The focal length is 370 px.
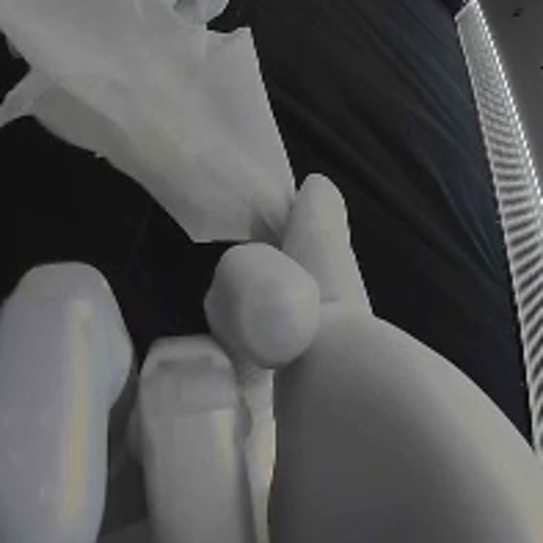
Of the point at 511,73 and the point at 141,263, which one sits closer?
the point at 141,263

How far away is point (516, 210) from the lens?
4.717 feet

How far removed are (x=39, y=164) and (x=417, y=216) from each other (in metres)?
1.02

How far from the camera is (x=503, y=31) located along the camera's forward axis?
1882 mm

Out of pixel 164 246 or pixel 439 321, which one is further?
pixel 439 321

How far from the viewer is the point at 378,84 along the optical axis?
1.28 m

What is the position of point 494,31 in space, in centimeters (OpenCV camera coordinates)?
(140.2, -131.9, 196.1)

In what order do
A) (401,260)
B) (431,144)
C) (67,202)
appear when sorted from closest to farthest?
1. (67,202)
2. (401,260)
3. (431,144)

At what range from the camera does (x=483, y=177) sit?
5.163 feet

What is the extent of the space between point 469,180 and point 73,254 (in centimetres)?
153.5

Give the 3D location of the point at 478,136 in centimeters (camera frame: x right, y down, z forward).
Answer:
(108.8, -60.9, 173.7)

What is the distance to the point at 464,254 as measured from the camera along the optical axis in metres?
1.21

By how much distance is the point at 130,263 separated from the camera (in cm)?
58.4

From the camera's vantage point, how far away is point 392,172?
1128mm

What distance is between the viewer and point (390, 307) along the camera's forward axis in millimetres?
906

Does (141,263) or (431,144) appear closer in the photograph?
(141,263)

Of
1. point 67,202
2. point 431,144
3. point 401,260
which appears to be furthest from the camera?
point 431,144

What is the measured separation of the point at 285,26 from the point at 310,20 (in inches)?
5.71

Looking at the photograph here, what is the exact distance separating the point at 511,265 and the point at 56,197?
161.0cm

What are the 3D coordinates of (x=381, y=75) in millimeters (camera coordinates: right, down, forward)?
(405, -616, 1320)

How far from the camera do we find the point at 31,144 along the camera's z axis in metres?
0.56

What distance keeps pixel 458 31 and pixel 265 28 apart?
2.07 meters

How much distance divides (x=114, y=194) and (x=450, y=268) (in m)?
1.01
